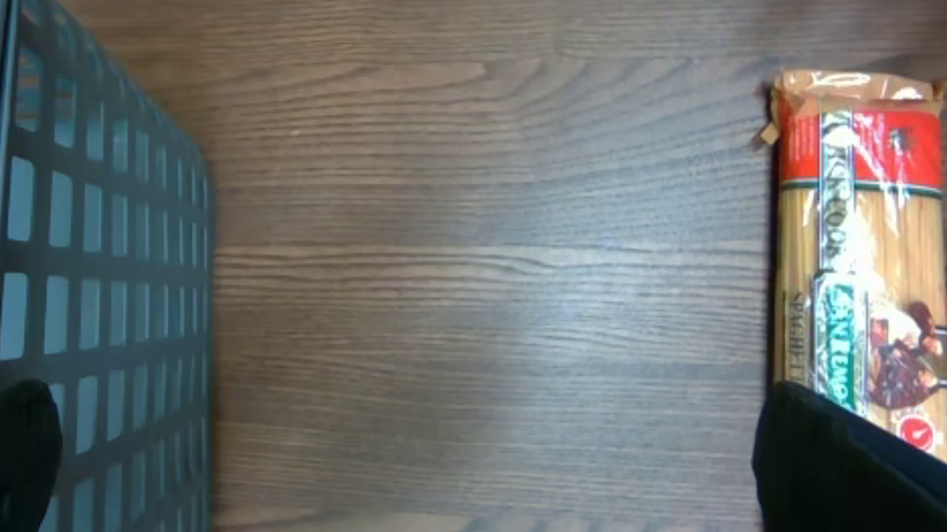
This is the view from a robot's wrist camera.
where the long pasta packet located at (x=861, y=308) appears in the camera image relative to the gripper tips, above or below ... above
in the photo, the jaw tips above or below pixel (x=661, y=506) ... above
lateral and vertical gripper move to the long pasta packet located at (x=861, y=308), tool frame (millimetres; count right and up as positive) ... (255, -146)
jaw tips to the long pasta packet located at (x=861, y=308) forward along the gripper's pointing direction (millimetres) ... 222
